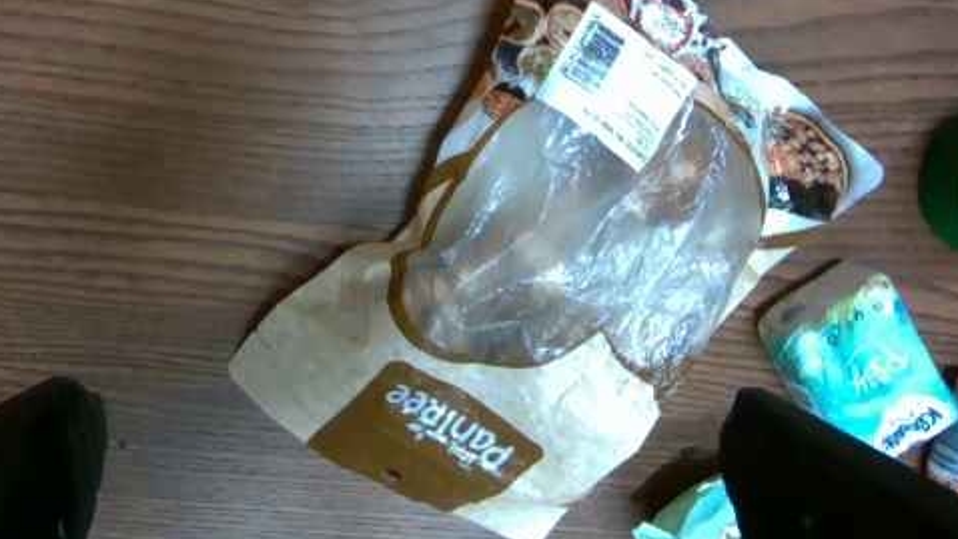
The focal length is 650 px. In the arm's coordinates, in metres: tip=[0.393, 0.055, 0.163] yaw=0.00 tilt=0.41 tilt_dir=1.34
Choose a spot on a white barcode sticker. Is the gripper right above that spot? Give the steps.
White barcode sticker: pixel (616, 85)
Spot straight below the gripper: (364, 254)
Error right in the picture ~ 0.084 m
Error up in the picture ~ 0.062 m
Picture right, in the arm's axes = (cos(yaw), sin(yaw)) = (cos(0.00), sin(0.00)) = (1.000, 0.000)
Picture up, in the arm's axes = (-sin(yaw), cos(yaw)) = (0.000, 1.000)
Move = error right * picture right + error up * picture up = 0.084 * (1.000, 0.000) + 0.062 * (0.000, 1.000) = (0.084, 0.062) m
Goal = tip + move = (0.393, 0.055) + (0.084, 0.062) = (0.477, 0.117) m
Length of the move = sqrt(0.084**2 + 0.062**2) = 0.104 m
Lined up (within 0.02 m)? 0.104 >= 0.02, so no
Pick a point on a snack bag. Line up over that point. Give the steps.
Snack bag: pixel (469, 361)
Spot straight below the gripper: (364, 254)
Error right in the picture ~ 0.036 m
Error up in the picture ~ -0.033 m
Picture right, in the arm's axes = (cos(yaw), sin(yaw)) = (cos(0.00), sin(0.00)) = (1.000, 0.000)
Picture up, in the arm's axes = (-sin(yaw), cos(yaw)) = (0.000, 1.000)
Move = error right * picture right + error up * picture up = 0.036 * (1.000, 0.000) + (-0.033) * (0.000, 1.000) = (0.036, -0.033) m
Goal = tip + move = (0.393, 0.055) + (0.036, -0.033) = (0.429, 0.022) m
Length of the move = sqrt(0.036**2 + (-0.033)**2) = 0.049 m
Lined up before moving (within 0.02 m)? 0.049 >= 0.02, so no
